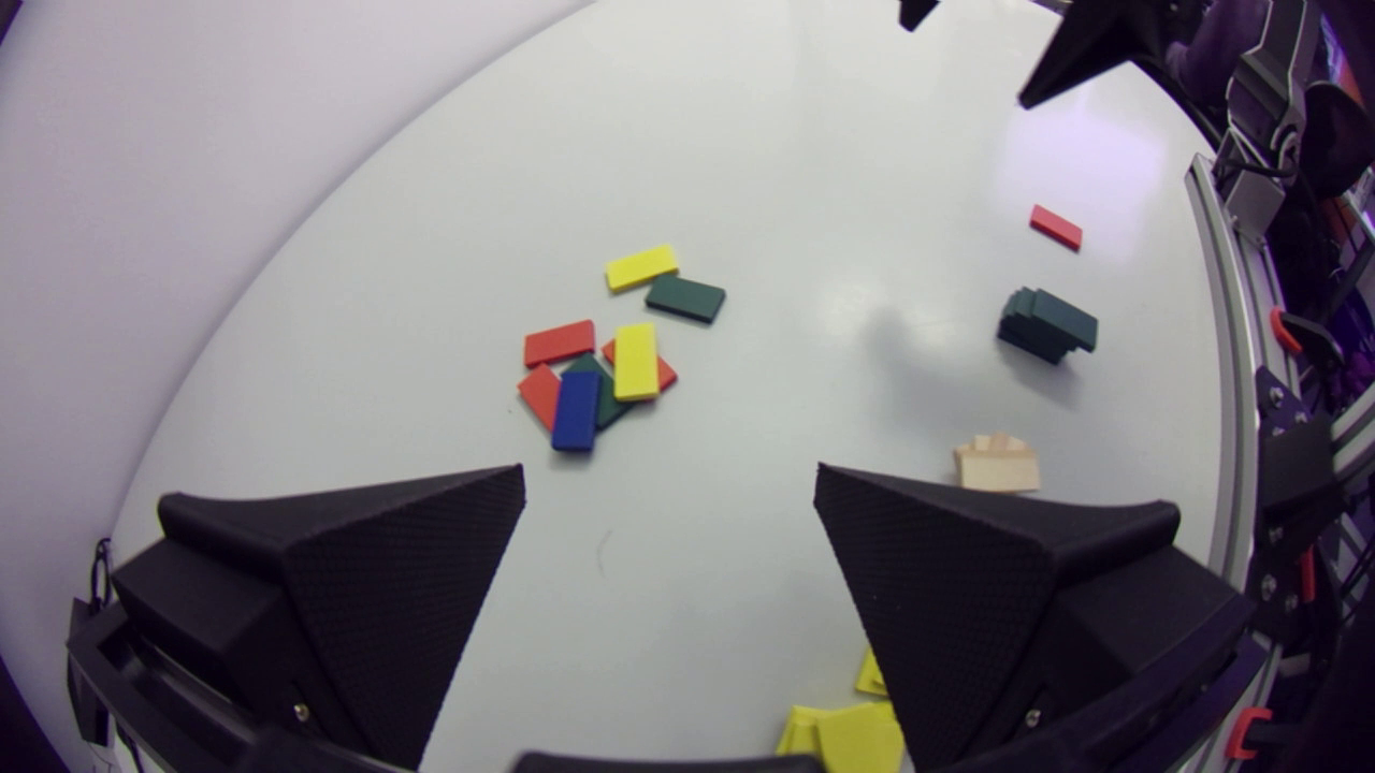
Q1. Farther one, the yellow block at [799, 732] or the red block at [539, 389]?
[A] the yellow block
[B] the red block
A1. [B] the red block

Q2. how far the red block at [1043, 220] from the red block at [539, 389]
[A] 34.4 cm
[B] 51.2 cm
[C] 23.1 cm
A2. [A] 34.4 cm

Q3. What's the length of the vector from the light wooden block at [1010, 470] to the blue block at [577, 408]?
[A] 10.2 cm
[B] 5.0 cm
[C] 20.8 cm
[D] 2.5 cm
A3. [C] 20.8 cm

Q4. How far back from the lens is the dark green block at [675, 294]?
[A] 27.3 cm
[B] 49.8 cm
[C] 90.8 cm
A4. [A] 27.3 cm

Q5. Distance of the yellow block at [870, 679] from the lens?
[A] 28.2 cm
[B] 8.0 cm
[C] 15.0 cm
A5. [C] 15.0 cm

